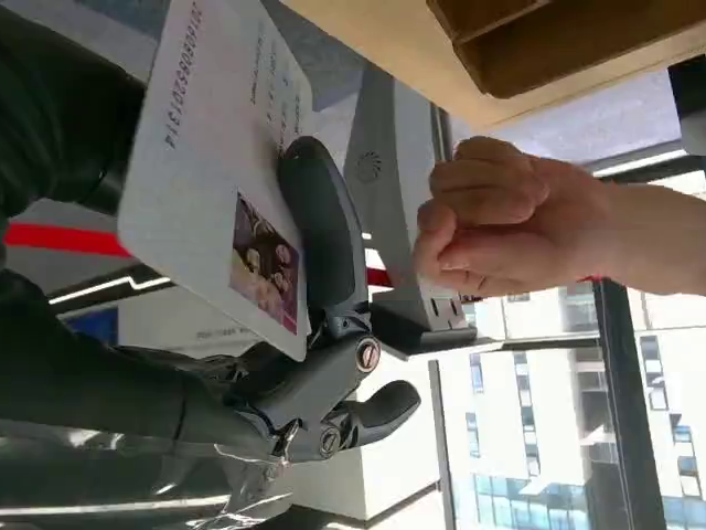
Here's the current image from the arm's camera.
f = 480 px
> Say how far the surface at [321, 94] is from the surface at [630, 325]. Round it. Reply in plain English.
Looks like 7 feet.
> From where the camera is, is the surface at [692, 507] the more distant one compared to the surface at [517, 349]?
no
> What depth would a depth sensor at the camera report for the surface at [546, 339]? Round it. Reply in plain English.
11 feet from the camera.
> what is distance of the surface at [445, 419] to the camera
Round it. Reply in plain English.
Depth: 12 feet.
> From this vantage point, how far off is the surface at [321, 94]? Round it. Reply in plain English.
It's 6 feet away.
> Ranking the surface at [630, 325] and the surface at [376, 144] by distance from the camera, which comes out farther? Reply in plain English.
Looks like the surface at [630, 325].
